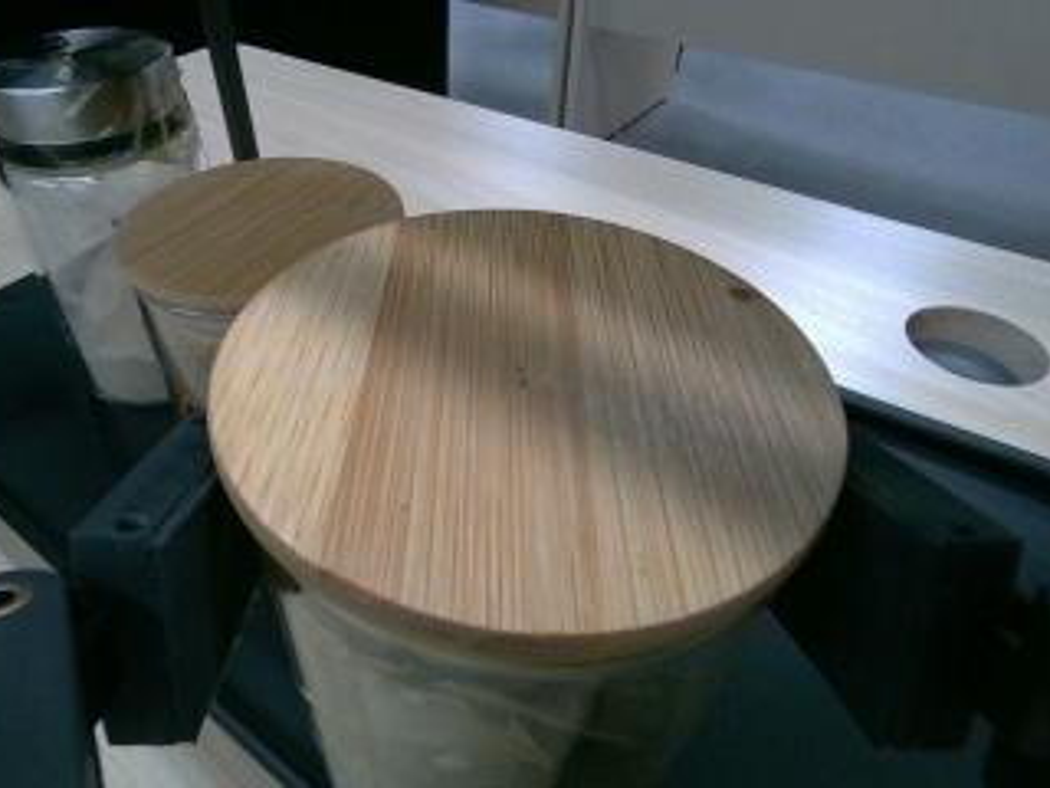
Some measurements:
Determine the physical width of the round wooden lid.
Answer:
6.4 centimeters
i need the depth for the round wooden lid
Answer:
7.3 centimeters
